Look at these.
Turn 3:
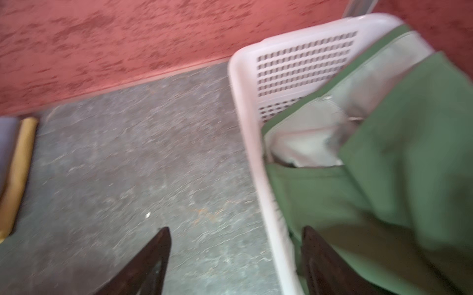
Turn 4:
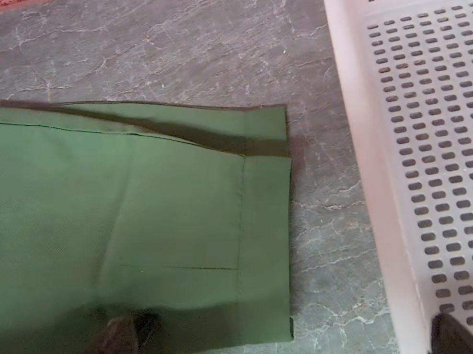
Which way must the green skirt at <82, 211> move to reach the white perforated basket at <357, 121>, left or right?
right
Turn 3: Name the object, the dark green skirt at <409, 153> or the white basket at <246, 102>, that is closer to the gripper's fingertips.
the white basket
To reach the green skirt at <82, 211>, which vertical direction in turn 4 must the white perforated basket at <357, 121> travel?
down
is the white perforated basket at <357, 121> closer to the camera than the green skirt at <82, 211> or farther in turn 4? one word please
closer
